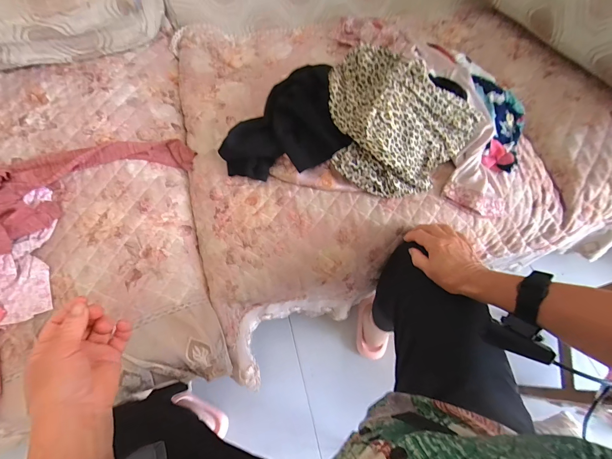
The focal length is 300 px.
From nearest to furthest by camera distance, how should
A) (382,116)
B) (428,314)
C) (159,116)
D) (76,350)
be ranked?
(76,350), (428,314), (382,116), (159,116)

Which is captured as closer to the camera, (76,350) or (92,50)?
(76,350)

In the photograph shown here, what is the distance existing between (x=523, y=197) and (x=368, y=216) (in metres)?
0.347

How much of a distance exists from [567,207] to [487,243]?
18.4 cm

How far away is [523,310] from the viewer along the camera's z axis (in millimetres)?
356

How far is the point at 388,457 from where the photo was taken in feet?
0.833

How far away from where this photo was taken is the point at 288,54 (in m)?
0.788

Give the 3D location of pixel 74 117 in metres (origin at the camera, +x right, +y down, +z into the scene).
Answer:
(-0.490, -0.238, 0.634)

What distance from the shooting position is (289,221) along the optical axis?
1.779ft

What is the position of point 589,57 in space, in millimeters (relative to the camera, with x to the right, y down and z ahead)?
(637, -386, 673)

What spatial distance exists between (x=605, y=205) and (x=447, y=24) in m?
0.651

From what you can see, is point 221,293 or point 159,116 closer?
point 221,293

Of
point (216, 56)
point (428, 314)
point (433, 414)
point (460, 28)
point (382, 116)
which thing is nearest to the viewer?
point (433, 414)

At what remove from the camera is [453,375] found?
410 mm

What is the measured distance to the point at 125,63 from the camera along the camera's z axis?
72.0 centimetres

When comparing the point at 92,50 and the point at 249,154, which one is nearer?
the point at 249,154

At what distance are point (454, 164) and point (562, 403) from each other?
618mm

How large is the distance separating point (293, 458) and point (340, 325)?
35.1cm

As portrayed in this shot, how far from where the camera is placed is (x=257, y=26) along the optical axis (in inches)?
33.31

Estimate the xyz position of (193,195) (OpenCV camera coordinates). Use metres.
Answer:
(-0.223, -0.067, 0.594)

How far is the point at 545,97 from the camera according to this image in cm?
70.2

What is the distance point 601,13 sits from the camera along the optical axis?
24.36 inches

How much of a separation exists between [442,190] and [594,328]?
317 mm
